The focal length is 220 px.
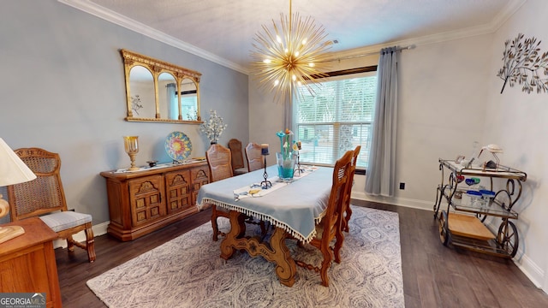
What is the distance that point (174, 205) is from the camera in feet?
9.57

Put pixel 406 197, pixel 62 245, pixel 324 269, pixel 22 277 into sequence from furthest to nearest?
1. pixel 406 197
2. pixel 62 245
3. pixel 324 269
4. pixel 22 277

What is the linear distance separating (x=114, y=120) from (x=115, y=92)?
33 centimetres

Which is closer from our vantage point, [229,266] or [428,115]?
[229,266]

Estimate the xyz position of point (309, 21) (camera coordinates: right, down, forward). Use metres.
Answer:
(0.45, -1.69, 2.76)

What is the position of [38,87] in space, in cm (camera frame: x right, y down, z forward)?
(-226, -64, 207)

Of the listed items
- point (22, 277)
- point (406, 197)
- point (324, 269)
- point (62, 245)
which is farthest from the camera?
point (406, 197)

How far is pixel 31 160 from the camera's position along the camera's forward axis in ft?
6.49

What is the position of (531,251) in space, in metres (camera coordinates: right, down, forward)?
(2.24, 0.85, 1.88)

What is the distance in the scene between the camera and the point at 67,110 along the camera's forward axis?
2250mm

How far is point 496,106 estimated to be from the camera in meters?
2.70

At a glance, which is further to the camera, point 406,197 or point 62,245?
point 406,197

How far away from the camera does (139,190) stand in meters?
2.51

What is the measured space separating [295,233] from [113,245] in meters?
2.14

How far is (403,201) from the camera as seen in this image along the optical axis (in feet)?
11.7

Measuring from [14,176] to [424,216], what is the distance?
4127 millimetres

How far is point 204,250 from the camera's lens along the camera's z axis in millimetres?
2248

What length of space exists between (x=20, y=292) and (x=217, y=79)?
3604mm

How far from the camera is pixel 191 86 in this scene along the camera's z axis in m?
3.55

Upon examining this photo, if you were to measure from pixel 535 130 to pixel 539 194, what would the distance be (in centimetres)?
57

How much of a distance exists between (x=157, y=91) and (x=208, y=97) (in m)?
0.95

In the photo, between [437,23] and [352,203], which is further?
[352,203]

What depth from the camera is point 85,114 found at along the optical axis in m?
2.38
